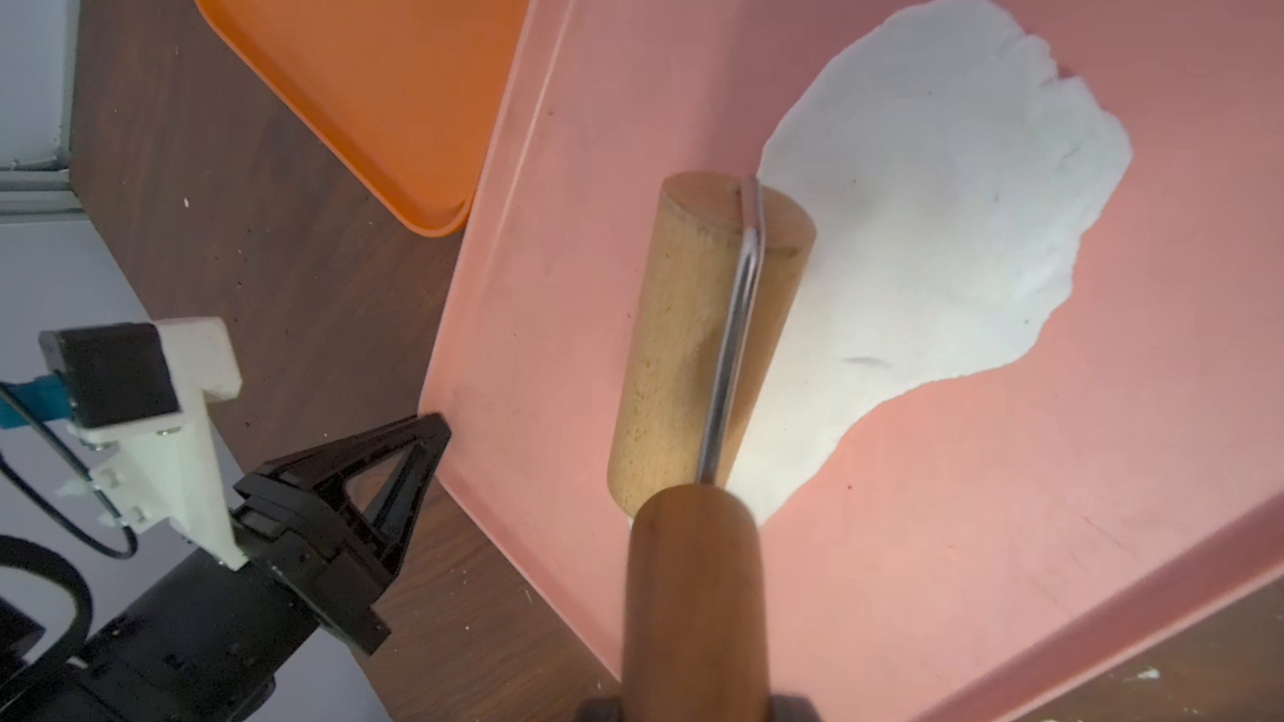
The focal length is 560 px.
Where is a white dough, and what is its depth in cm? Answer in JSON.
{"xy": [951, 159], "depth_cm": 15.9}
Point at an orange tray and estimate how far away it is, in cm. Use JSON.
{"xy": [366, 7], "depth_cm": 26.5}
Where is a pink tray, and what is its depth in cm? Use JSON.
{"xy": [1050, 507], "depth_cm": 17.5}
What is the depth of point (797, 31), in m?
0.17
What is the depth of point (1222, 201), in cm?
13.7
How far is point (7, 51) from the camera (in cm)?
43.3
